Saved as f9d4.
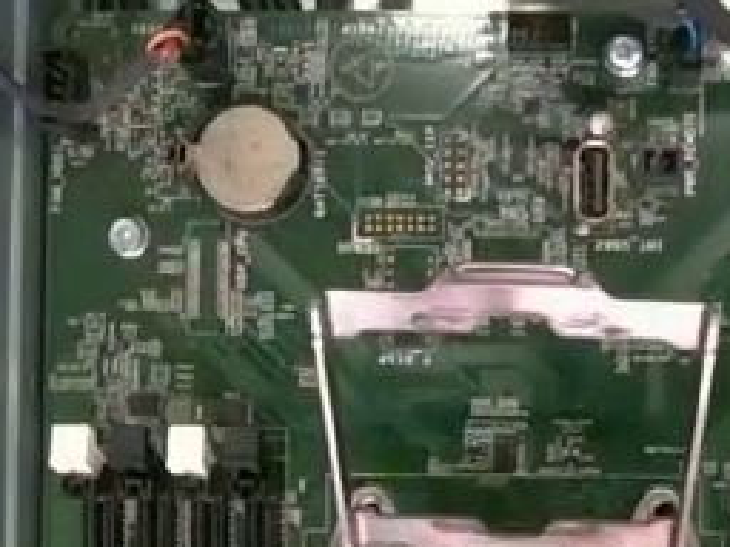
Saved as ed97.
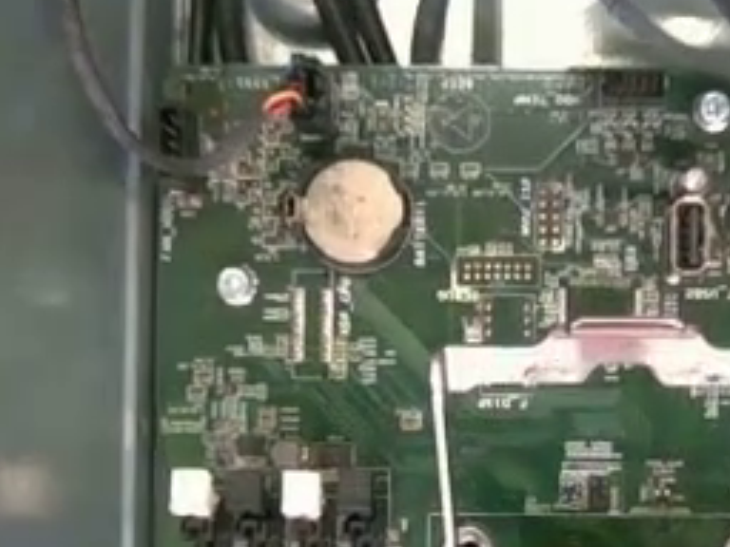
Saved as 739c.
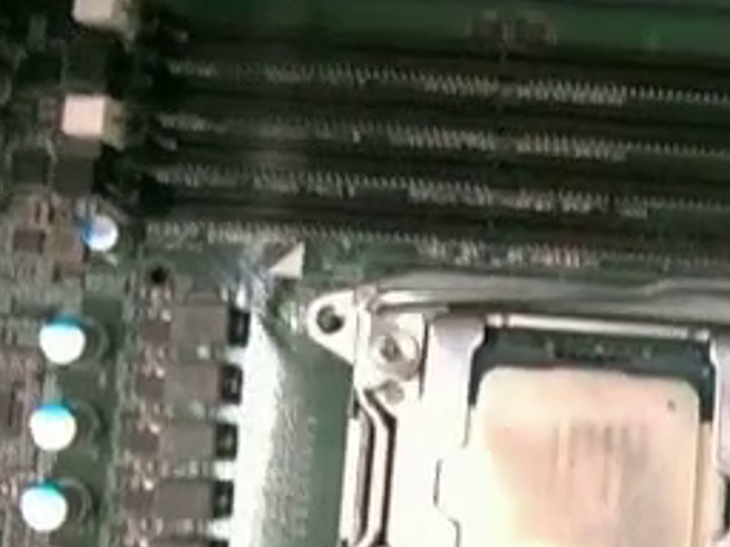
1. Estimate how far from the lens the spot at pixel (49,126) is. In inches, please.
8.8 inches
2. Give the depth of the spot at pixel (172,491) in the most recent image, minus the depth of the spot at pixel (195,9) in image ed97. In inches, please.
-2.1 inches
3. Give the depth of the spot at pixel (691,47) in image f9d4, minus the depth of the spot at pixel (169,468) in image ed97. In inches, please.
-1.3 inches
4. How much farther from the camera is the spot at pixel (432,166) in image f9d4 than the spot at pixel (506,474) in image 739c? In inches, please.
1.2 inches
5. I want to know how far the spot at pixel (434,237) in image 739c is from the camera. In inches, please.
8.1 inches
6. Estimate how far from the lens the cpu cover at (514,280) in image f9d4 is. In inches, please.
8.4 inches
